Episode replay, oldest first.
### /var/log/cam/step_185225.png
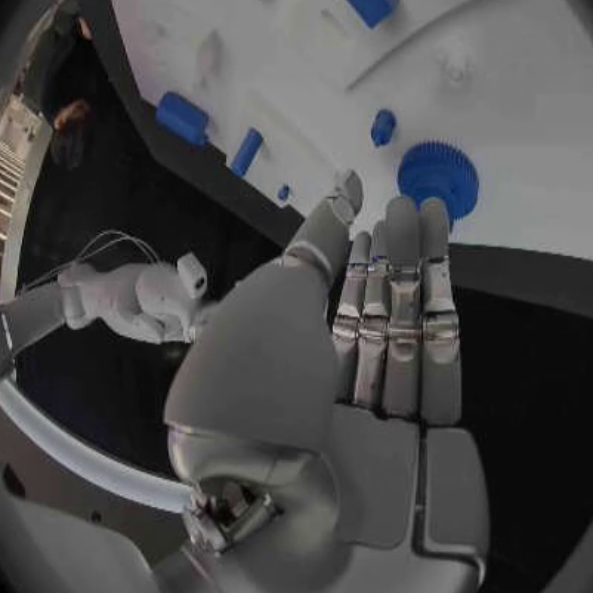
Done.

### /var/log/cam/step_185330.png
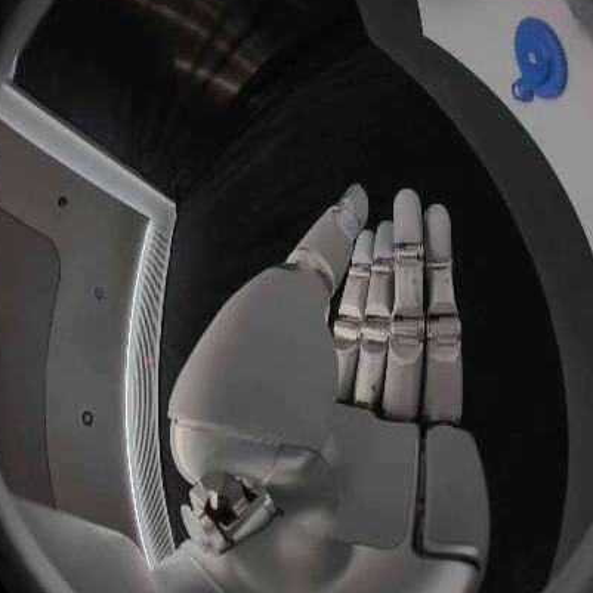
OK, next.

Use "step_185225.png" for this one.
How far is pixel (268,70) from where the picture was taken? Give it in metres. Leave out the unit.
0.107
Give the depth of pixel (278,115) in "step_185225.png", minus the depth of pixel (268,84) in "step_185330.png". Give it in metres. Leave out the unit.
-0.793
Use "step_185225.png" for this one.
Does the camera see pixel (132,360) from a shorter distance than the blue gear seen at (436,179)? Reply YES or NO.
NO.
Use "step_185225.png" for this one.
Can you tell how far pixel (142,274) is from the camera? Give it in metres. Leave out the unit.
0.283
